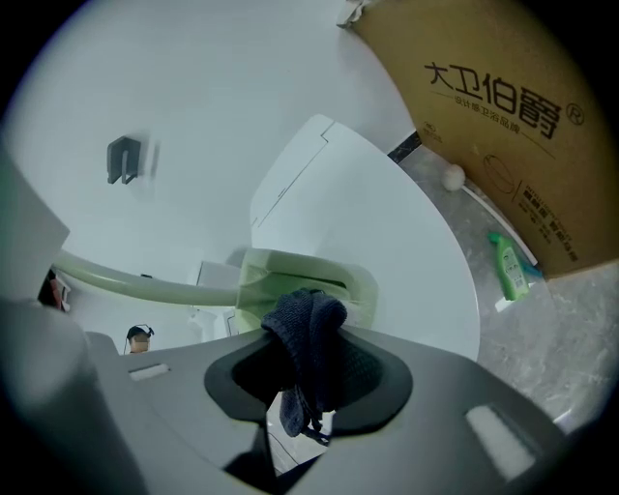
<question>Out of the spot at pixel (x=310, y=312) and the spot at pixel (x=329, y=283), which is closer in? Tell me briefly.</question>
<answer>The spot at pixel (x=310, y=312), by the look of it.</answer>
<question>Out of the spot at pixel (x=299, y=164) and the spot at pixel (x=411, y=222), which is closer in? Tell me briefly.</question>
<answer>The spot at pixel (x=411, y=222), by the look of it.</answer>
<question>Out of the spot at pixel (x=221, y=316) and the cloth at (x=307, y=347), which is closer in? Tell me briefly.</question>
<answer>The cloth at (x=307, y=347), by the look of it.</answer>
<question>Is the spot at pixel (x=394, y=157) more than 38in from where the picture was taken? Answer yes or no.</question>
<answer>No</answer>
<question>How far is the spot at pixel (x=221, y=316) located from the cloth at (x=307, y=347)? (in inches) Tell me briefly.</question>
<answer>~33.0in</answer>
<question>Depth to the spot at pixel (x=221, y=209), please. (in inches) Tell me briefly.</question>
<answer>About 25.7in.</answer>
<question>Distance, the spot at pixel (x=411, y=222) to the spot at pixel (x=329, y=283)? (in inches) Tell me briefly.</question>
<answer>Close to 4.3in.</answer>
